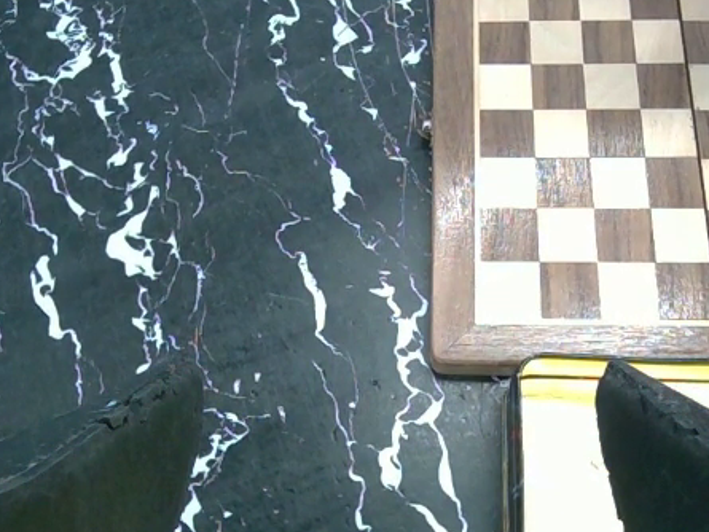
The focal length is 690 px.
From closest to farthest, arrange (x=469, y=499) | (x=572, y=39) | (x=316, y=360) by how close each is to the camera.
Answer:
(x=469, y=499), (x=316, y=360), (x=572, y=39)

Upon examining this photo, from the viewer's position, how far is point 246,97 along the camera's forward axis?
17.14 inches

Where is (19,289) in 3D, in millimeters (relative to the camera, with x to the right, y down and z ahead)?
(-189, 14, 404)

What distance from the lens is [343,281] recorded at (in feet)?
1.259

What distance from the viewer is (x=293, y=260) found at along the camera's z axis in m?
0.392

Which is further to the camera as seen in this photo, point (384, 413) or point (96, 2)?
point (96, 2)

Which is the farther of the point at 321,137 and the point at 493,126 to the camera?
the point at 321,137

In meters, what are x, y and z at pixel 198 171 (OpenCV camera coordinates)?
(-0.092, -0.056, 0.420)

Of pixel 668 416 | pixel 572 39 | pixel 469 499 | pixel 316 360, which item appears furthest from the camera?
pixel 572 39

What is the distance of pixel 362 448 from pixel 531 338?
0.102 metres

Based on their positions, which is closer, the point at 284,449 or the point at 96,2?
the point at 284,449

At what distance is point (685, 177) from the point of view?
0.356 metres

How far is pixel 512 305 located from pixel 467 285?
25mm

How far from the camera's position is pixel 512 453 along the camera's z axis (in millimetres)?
306

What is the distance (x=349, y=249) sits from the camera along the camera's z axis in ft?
1.281

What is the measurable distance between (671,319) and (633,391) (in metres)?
0.233

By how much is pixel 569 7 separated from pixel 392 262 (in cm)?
18.5

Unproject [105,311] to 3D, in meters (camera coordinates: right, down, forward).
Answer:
(-0.137, 0.026, 0.393)

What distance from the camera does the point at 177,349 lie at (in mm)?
380

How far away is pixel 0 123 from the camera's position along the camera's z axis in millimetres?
448

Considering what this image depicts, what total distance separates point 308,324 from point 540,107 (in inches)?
6.95

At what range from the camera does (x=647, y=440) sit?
0.370 ft

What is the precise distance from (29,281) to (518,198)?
27.8 centimetres
